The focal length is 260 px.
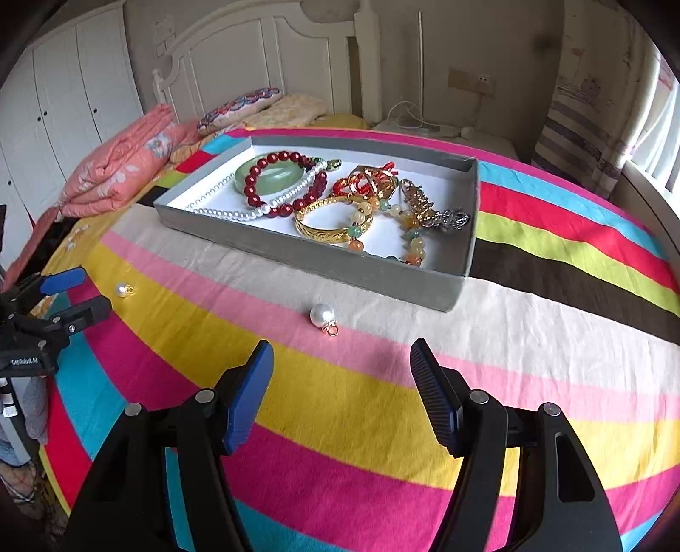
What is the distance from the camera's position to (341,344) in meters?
0.139

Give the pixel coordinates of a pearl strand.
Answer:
(225, 214)

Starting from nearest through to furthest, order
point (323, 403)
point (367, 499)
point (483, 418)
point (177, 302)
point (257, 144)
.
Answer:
point (483, 418) → point (367, 499) → point (323, 403) → point (177, 302) → point (257, 144)

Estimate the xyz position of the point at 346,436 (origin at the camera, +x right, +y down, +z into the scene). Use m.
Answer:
(0.002, 0.073, 0.106)

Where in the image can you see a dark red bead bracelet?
(280, 183)

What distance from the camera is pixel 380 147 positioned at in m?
0.253

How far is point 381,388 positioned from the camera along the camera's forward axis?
0.121m

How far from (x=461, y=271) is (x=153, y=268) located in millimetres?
249

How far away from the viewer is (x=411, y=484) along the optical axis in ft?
0.287

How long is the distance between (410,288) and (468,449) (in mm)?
95

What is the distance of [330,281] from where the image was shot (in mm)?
168

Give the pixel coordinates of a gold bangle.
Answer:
[332, 220]

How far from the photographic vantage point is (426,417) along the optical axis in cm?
10.8

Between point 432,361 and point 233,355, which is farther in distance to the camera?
point 233,355

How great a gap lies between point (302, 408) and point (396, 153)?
0.249 meters

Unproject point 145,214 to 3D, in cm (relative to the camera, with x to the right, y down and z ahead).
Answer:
(-26.4, -9.0, 27.0)

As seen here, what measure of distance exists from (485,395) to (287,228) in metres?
0.182

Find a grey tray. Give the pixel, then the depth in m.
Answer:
(322, 259), 0.155 m

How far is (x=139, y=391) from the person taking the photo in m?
0.121

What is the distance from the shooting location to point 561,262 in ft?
0.529

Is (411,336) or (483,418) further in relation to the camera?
(411,336)

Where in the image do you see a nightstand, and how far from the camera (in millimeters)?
(446, 131), 753 millimeters
